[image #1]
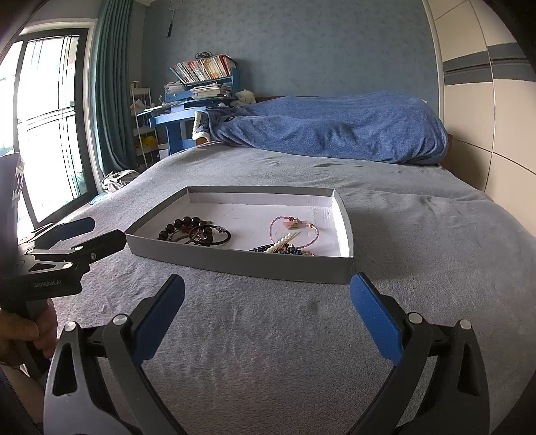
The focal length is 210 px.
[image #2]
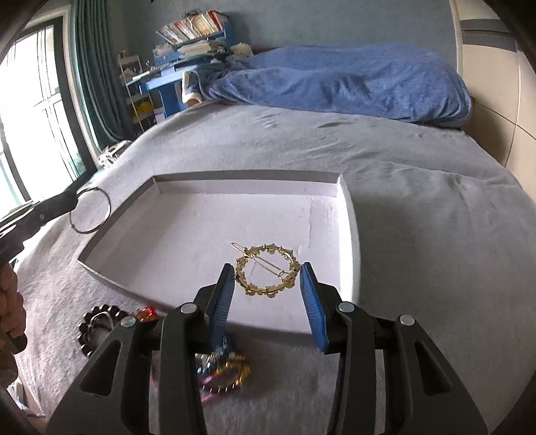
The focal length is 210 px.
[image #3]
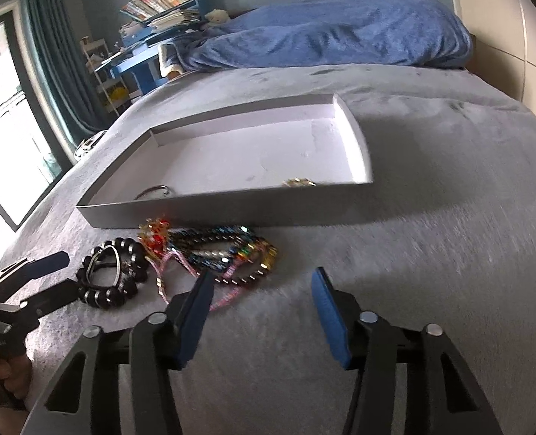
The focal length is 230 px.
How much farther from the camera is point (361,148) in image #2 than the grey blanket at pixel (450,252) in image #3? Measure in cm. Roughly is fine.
27
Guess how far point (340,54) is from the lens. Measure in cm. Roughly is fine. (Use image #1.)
126
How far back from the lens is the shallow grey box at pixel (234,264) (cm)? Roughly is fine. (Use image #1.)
21
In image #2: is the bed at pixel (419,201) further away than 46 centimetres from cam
No
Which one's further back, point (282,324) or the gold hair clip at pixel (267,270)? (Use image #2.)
gold hair clip at pixel (267,270)
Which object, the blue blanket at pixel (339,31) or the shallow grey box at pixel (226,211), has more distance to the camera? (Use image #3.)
blue blanket
